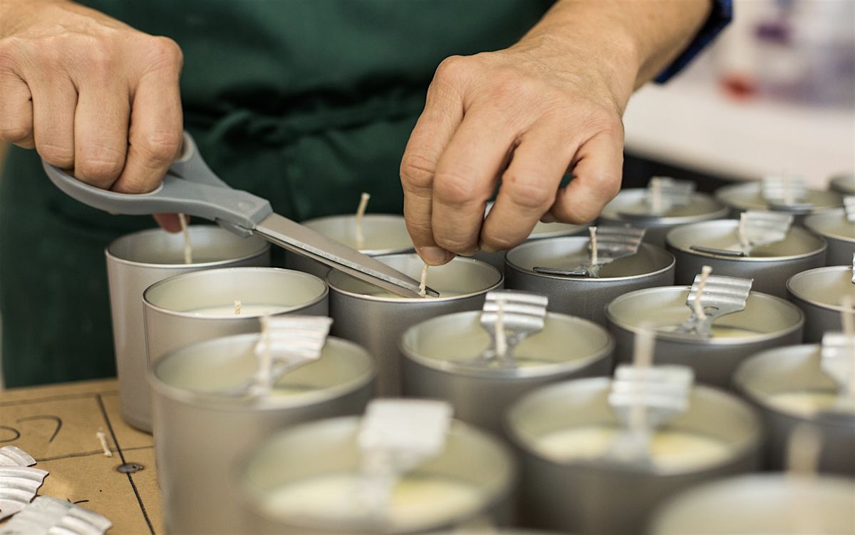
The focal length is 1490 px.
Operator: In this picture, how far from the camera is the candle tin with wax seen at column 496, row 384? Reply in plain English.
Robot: It's about 20.7 inches away.
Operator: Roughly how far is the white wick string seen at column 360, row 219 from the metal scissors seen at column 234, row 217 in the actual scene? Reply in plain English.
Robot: Roughly 3.9 inches.
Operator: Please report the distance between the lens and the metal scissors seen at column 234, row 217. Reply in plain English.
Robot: Somewhere near 27.3 inches.
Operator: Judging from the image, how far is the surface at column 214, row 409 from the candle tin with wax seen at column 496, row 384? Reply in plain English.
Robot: Around 3.9 inches.
